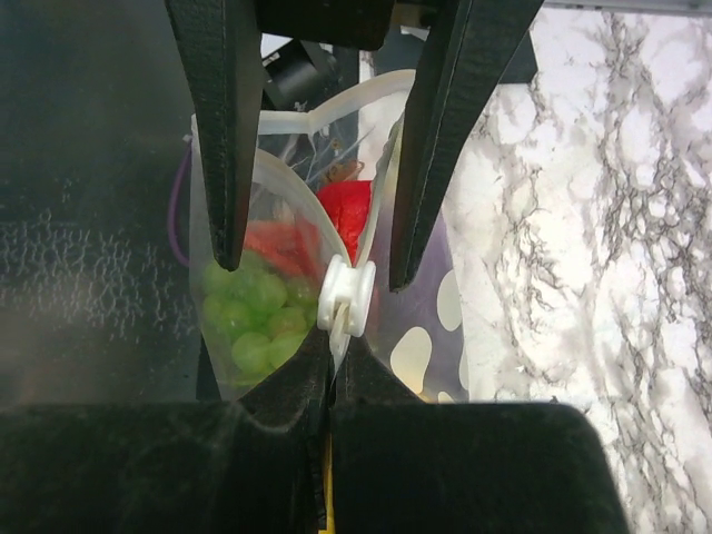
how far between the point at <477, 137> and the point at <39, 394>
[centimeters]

55 cm

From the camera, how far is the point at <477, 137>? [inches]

21 in

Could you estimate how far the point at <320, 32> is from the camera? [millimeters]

138 mm

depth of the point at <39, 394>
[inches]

17 in

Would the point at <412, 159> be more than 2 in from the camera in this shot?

yes

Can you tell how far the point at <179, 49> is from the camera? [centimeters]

9 cm

